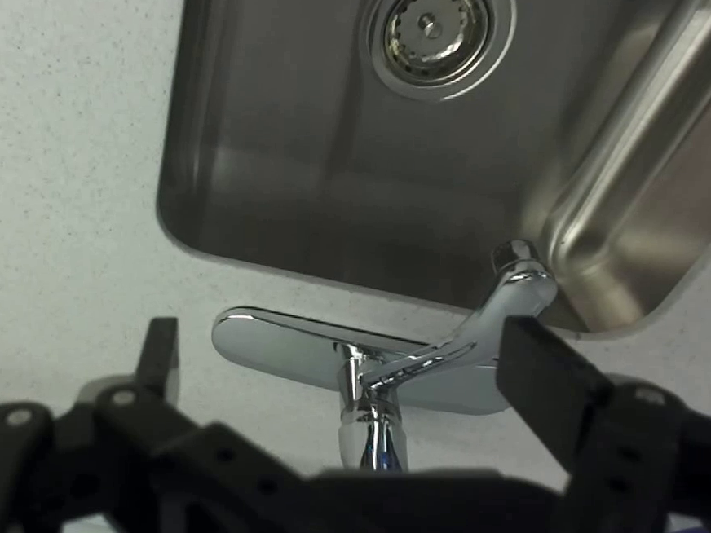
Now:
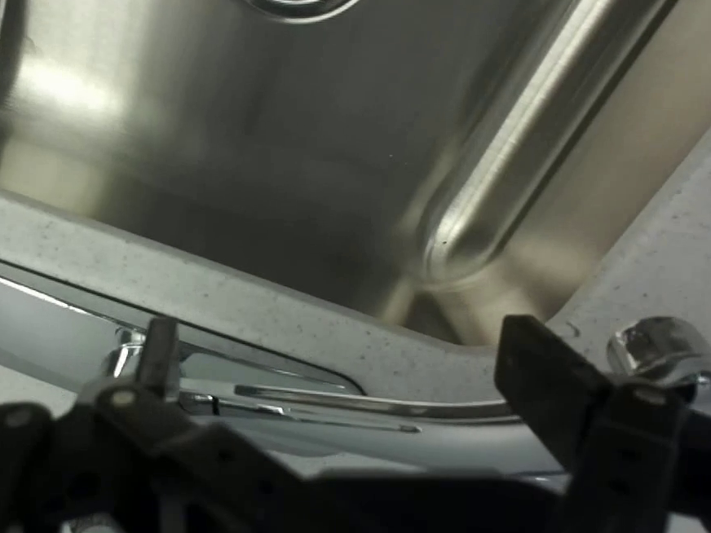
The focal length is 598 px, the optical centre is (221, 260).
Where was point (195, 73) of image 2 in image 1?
[359, 144]
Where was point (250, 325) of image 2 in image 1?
[435, 334]
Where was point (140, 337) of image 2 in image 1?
[356, 350]
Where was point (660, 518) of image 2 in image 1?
on the gripper
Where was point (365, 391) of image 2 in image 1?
hidden
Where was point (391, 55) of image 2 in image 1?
[512, 112]
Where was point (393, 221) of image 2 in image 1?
[521, 230]
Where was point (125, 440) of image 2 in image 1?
on the gripper
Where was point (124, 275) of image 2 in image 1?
[349, 311]
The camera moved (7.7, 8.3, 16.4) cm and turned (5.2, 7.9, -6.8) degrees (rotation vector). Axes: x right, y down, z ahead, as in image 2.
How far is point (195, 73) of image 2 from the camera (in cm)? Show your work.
Same point in image 1: (359, 144)
Lens distortion: small
Without the rotation = (359, 144) rotated by (-5.2, -7.9, 6.8) degrees = (282, 213)
Shift in y = 213 - 73 = 140 px
Pixels from centre = 213 - 260 = -47 px
Depth = (focal length * move down - pixels from centre * move ahead) / shift = (598 * 8.3 - (-47) * 16.4) / 140 = (4963.4 - (-770.8)) / 140 = 5734.2 / 140 = 41.0 cm
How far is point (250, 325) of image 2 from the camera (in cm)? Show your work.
Same point in image 1: (435, 334)
Lens distortion: small
Without the rotation = (435, 334) rotated by (-5.2, -7.9, 6.8) degrees = (336, 406)
Shift in x = 336 - 250 = 86 px
Pixels from centre = 336 - 221 = 115 px
Depth = (focal length * move right - pixels from centre * move ahead) / shift = (598 * 7.7 - 115 * 16.4) / 86 = (4604.6 - 1886) / 86 = 2718.6 / 86 = 31.6 cm
